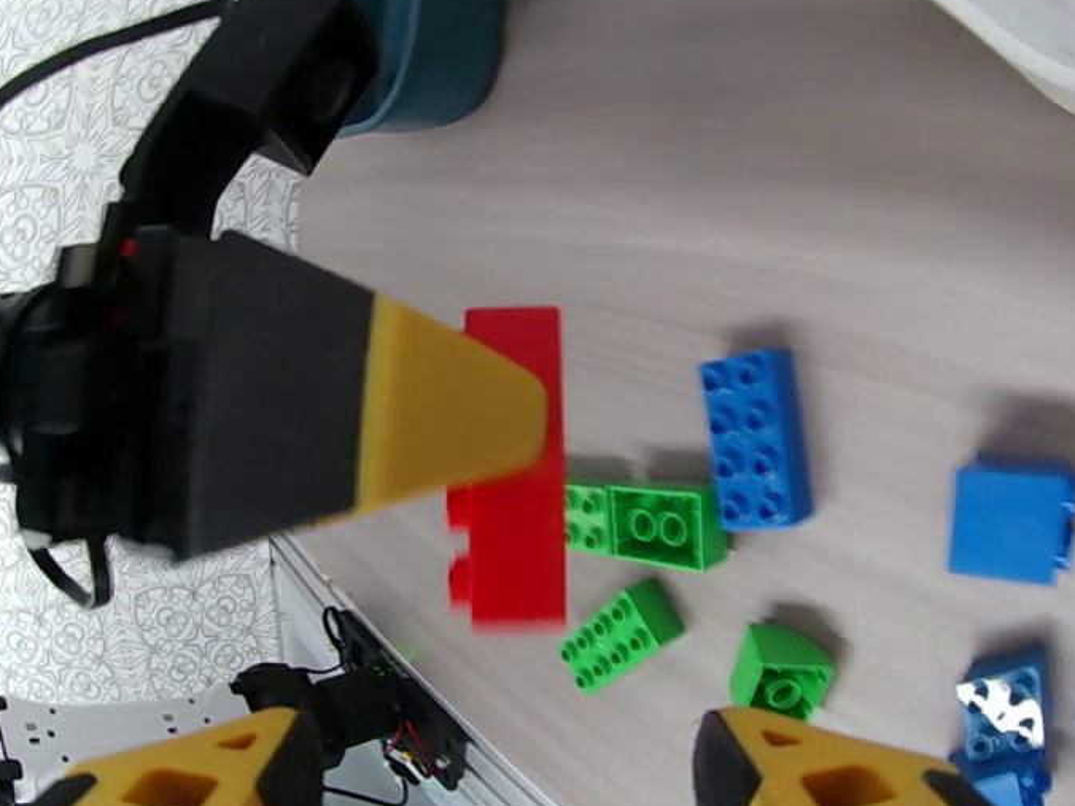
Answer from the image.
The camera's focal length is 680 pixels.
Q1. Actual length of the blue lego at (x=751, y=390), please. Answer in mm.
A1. 62 millimetres.

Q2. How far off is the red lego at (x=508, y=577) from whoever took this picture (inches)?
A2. 5.1 inches.

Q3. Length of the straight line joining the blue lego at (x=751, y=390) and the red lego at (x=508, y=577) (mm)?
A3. 137 millimetres.

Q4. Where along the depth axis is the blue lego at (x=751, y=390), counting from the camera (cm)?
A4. 22.8 centimetres.

